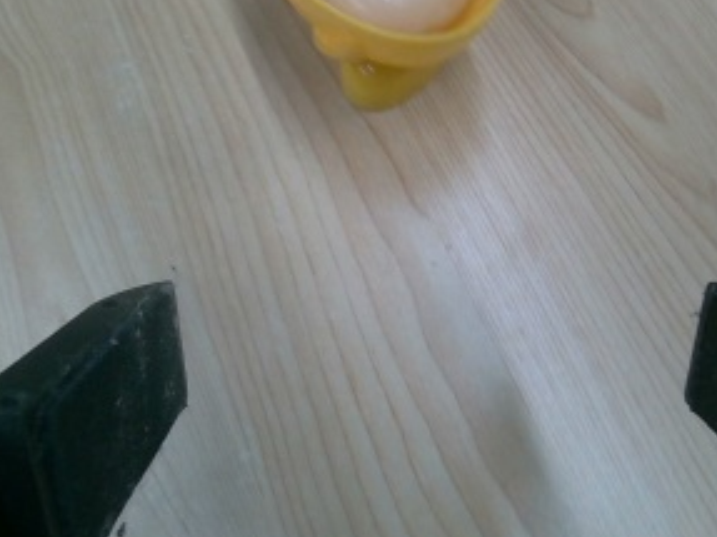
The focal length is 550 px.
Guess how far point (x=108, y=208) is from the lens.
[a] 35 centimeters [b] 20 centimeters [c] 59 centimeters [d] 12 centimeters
b
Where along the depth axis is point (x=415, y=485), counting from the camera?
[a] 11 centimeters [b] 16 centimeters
b
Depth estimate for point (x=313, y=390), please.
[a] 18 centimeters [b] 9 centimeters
a
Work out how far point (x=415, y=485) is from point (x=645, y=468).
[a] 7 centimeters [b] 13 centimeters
a
